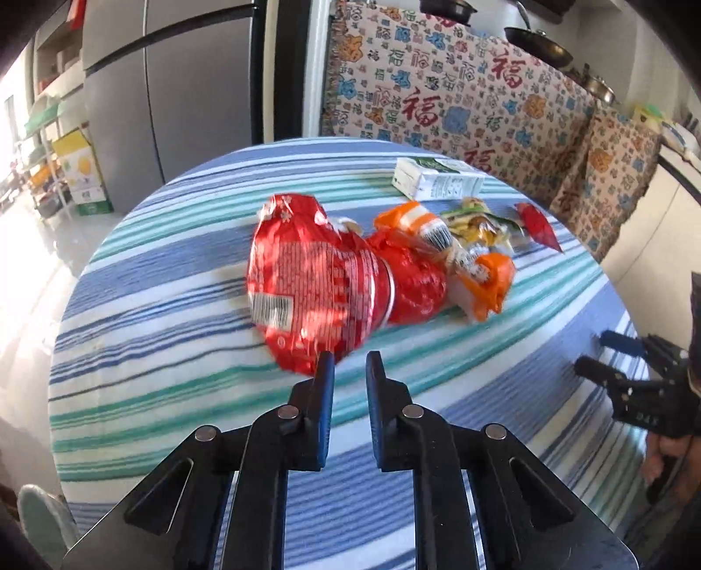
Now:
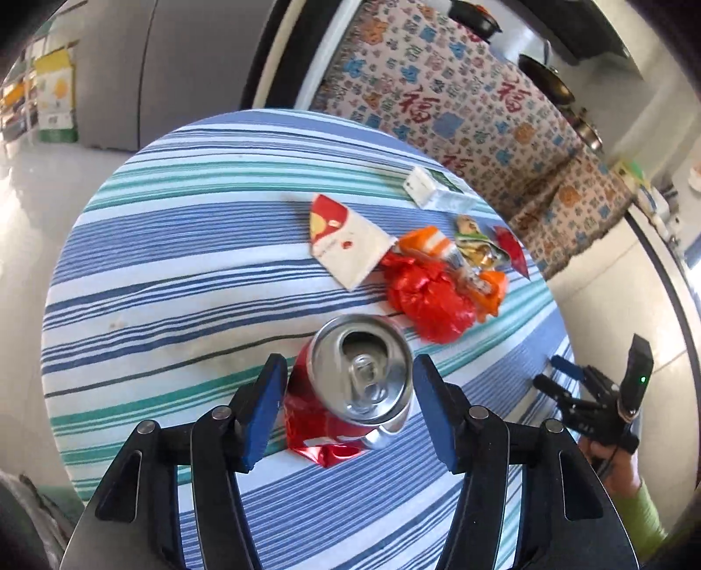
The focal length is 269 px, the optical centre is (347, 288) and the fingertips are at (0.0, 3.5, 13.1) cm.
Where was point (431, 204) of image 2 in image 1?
[423, 193]
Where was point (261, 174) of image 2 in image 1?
[237, 204]
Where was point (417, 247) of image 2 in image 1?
[392, 226]
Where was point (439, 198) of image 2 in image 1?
[430, 184]
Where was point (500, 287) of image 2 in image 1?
[500, 271]
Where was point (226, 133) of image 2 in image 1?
[208, 177]
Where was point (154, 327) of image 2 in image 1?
[123, 346]
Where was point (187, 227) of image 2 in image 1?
[161, 263]
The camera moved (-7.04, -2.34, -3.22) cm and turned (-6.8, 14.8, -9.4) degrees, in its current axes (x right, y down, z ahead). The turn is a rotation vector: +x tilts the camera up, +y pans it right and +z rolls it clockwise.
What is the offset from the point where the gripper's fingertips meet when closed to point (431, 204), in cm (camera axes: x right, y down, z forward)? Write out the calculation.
In image 1: (423, 193)
Lens distortion: small
Corrected for the turn = (423, 193) rotated by (6.8, -14.8, 9.4) degrees = (371, 169)
Disparity in x = 371 - 431 = -60 px
Pixels from centre = 371 - 347 = 24 px
Depth = (focal length * move right - pixels from centre * move ahead) / disparity = (269 * (-7.04) - 24 * (-3.22)) / (-60) = (-1893.76 - (-77.28)) / (-60) = -1816.48 / (-60) = 30.3 cm
Right of the camera ~ 10.1 cm
Down from the camera ~ -10.1 cm
From the fingertips = (right, down, depth) - fingertips = (10.1, -10.1, 30.3) - (0.0, 3.5, 13.1) = (10.1, -13.6, 17.2) cm
If I closed now, would that point be between the fingertips? no
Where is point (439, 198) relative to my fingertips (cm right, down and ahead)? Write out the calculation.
In image 1: (430, 184)
Lens distortion: small
Corrected for the turn = (430, 184) rotated by (6.8, -14.8, 9.4) degrees = (379, 162)
Disparity in x = 379 - 439 = -60 px
Pixels from centre = 379 - 347 = 32 px
Depth = (focal length * move right - pixels from centre * move ahead) / disparity = (269 * (-7.04) - 32 * (-3.22)) / (-60) = (-1893.76 - (-103.04)) / (-60) = -1790.72 / (-60) = 29.8 cm
Right of the camera ~ 11.0 cm
Down from the camera ~ -10.8 cm
From the fingertips = (right, down, depth) - fingertips = (11.0, -10.8, 29.8) - (0.0, 3.5, 13.1) = (11.0, -14.3, 16.7) cm
If I closed now, would that point be between the fingertips? no
